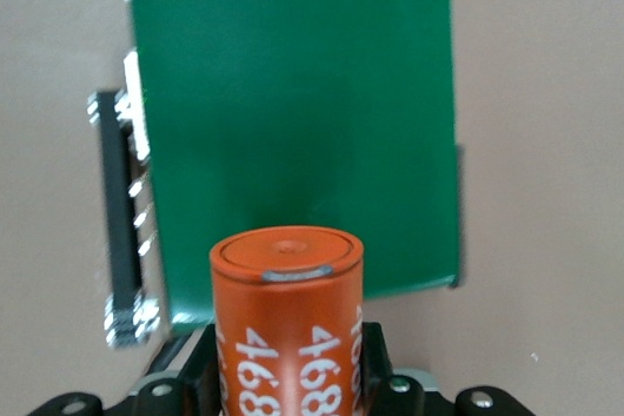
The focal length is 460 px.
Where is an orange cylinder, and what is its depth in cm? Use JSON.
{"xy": [286, 282], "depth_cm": 11.8}
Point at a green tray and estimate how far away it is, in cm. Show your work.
Pixel: (291, 5)
Opposite edges: (145, 110), (452, 77)
Span in the image = √((452 - 145)² + (110 - 77)²) = 309 px
True span ≈ 14.6 cm
Depth = focal length · true span / span in the image = 460 · 14.6 / 309 = 21.7 cm
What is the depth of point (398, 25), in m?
0.218
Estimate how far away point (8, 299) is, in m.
0.260
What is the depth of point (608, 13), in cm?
32.5
